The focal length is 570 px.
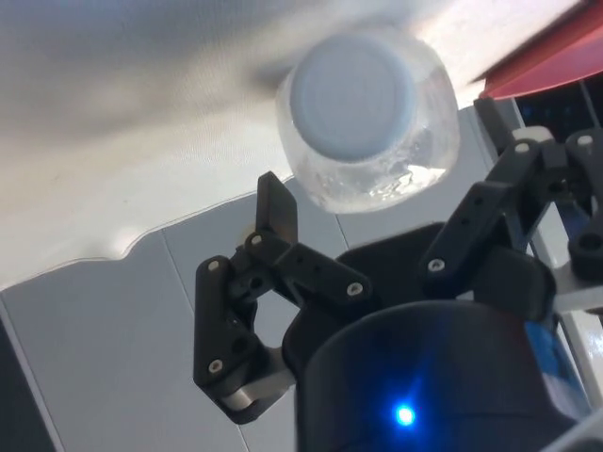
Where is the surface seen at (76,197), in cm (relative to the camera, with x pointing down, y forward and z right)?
(-2.1, 31.4, -12.3)

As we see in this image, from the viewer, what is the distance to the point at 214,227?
4.026 ft

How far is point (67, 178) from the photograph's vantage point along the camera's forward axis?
26.1 cm

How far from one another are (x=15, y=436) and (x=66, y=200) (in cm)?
100.4

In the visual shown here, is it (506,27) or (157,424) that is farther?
(157,424)

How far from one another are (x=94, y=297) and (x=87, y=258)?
56.9 cm

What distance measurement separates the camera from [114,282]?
3.976 feet

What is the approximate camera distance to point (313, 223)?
1.263 metres

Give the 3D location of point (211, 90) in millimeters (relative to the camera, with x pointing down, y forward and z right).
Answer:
(-53, 209, -33)

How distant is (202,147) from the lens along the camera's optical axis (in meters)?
0.311

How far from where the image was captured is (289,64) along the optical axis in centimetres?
21.4

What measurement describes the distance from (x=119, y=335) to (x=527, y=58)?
102.3cm

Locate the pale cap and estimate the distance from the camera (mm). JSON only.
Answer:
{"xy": [350, 91], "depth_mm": 145}

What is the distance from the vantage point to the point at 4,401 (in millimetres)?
1128

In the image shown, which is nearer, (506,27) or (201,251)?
(506,27)

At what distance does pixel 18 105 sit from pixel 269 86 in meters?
0.105

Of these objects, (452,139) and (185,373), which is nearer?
(452,139)

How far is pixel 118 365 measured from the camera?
47.61 inches
